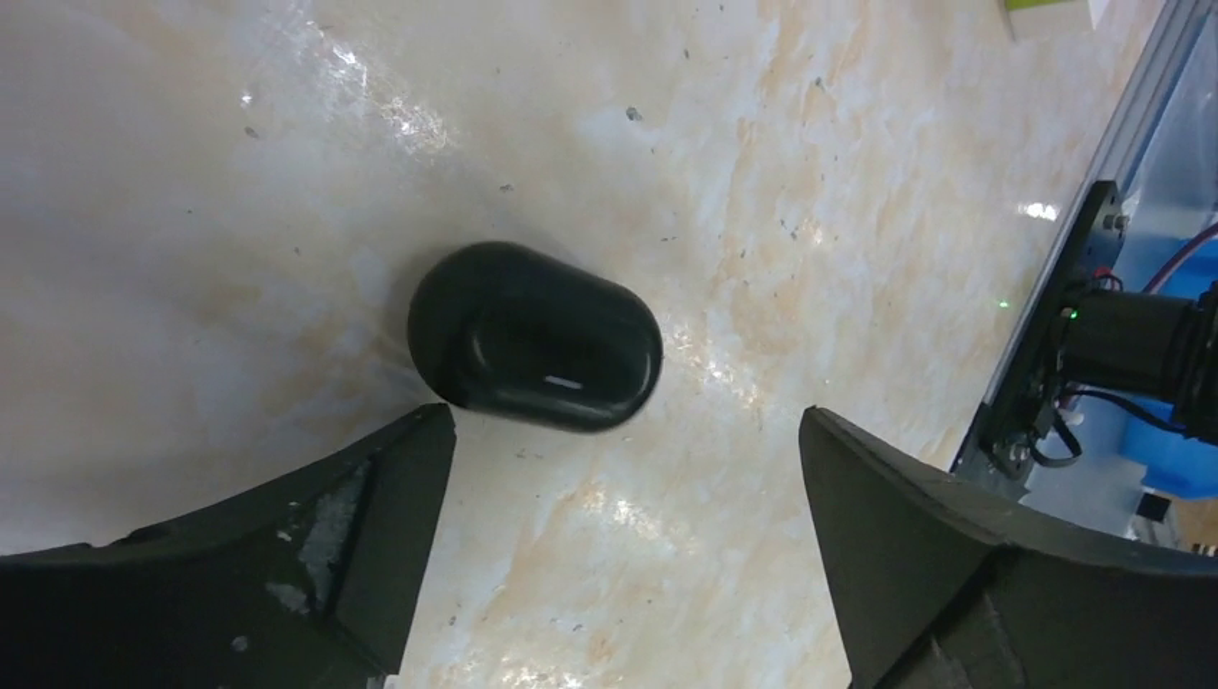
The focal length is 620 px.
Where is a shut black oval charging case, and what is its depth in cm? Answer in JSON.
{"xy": [533, 336], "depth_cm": 13.6}
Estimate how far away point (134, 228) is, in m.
0.109
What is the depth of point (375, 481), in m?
0.106
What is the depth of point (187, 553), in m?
0.063
